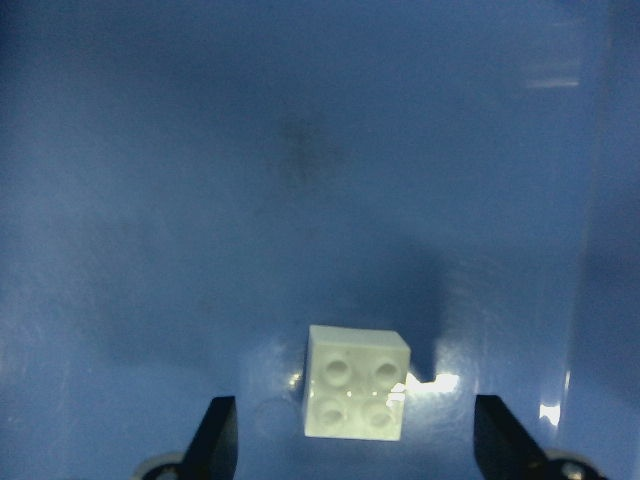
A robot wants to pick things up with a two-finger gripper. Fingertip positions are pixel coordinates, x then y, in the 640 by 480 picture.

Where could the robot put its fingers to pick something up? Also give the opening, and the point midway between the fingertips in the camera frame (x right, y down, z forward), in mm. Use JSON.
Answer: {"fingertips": [[275, 367], [425, 378]], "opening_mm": 56, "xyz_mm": [11, 48, 171]}

